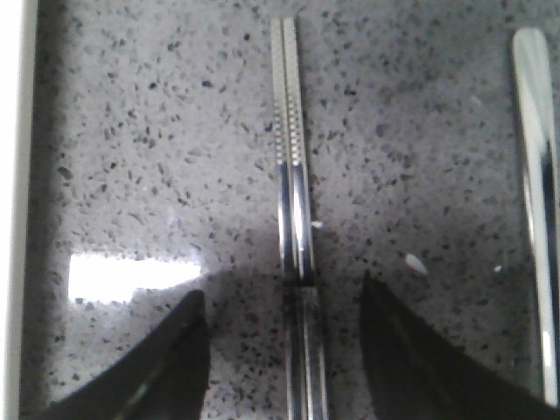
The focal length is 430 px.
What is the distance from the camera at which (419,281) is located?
0.125 meters

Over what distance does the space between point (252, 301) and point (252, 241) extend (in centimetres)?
1.8

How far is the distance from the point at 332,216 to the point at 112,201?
6.4cm

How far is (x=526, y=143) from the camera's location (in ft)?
0.395

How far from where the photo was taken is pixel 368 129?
123mm

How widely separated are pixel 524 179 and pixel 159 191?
0.104 meters

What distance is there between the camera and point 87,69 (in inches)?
4.93

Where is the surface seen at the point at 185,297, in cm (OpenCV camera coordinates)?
(-2.3, 2.4, 10.7)

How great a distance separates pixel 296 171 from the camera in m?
0.123

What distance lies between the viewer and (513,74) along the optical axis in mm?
120

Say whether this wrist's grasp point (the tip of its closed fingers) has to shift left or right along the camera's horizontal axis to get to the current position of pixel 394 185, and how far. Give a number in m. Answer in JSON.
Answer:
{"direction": "right", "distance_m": 0.030}

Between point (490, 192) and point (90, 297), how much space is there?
12.0cm

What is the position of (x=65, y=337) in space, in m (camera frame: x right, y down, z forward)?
(-0.063, 0.041, 0.130)

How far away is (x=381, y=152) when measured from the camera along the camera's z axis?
123 millimetres

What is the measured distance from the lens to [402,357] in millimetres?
84

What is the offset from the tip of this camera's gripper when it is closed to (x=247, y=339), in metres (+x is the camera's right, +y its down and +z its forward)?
(-0.012, 0.009, 0.011)

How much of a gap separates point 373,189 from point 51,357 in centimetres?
10.8

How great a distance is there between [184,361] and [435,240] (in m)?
0.076

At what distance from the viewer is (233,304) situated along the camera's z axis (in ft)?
0.418

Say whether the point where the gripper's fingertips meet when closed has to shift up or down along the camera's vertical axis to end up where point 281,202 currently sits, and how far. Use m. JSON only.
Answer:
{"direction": "up", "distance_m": 0.031}

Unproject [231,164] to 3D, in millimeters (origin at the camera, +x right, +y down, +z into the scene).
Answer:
(-13, -10, 125)

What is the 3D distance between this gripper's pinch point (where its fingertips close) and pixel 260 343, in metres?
0.017
